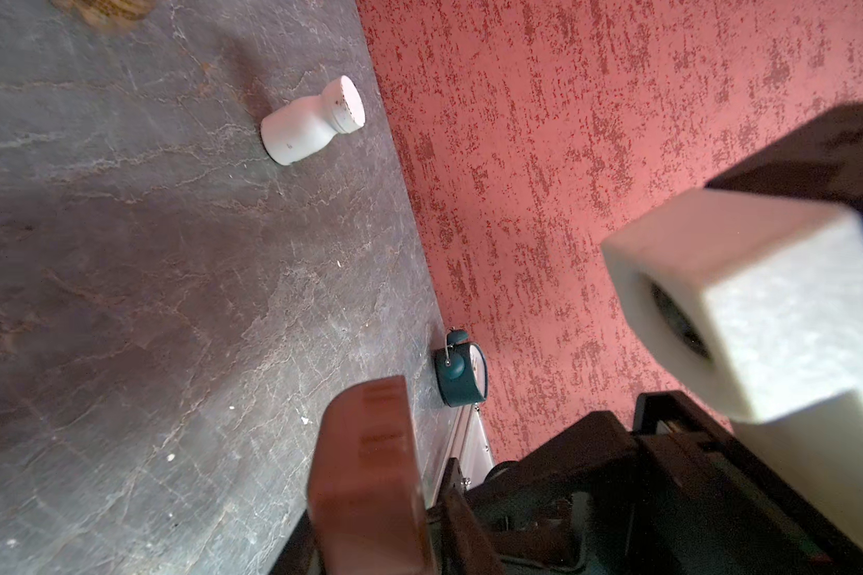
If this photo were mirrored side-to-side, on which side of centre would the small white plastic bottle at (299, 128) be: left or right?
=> right
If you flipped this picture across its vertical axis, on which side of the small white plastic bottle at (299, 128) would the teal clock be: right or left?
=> left
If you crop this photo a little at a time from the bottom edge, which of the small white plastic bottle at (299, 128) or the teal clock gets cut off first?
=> the teal clock
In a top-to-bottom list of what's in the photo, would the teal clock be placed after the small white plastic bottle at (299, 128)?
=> yes
